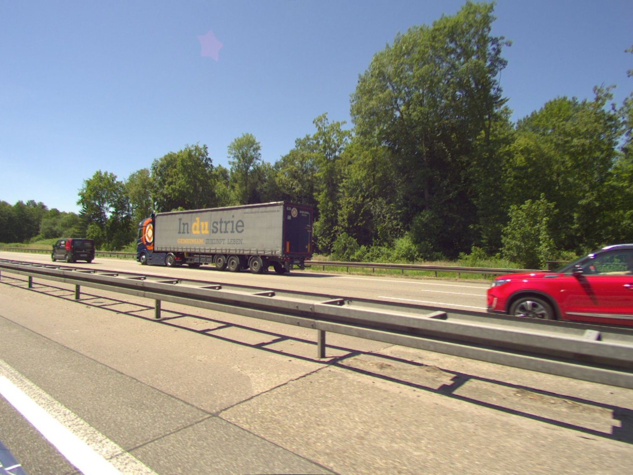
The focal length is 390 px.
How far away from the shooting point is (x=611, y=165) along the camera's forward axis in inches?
1370

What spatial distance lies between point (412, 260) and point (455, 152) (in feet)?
42.1

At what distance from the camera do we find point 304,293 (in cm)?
1271

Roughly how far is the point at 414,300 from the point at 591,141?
3231 cm

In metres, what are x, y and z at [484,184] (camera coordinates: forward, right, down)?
(39.59, 16.35, -5.02)

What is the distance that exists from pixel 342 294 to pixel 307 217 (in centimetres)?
826

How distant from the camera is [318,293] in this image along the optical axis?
1280 cm

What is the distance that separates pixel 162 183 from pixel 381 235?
46.4 meters

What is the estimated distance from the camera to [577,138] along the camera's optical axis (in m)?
36.9

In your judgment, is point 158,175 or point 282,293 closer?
point 282,293

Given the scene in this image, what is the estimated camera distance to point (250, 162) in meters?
63.4

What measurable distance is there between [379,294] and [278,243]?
9.33 meters

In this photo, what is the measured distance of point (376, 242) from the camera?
162 feet

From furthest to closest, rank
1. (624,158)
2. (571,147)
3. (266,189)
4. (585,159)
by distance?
(266,189)
(585,159)
(571,147)
(624,158)

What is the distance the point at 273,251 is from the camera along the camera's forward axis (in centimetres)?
2191

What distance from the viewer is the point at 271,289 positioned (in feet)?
45.8

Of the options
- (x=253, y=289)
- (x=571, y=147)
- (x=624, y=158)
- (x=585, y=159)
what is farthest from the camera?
(x=585, y=159)

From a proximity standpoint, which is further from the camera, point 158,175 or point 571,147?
point 158,175

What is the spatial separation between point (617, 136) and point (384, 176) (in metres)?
31.4

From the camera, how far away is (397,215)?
51.5m

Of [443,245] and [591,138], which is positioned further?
[443,245]

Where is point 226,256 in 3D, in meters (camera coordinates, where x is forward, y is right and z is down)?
(24.95, -5.76, 1.17)

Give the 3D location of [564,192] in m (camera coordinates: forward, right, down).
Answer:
(41.27, 24.92, -4.36)
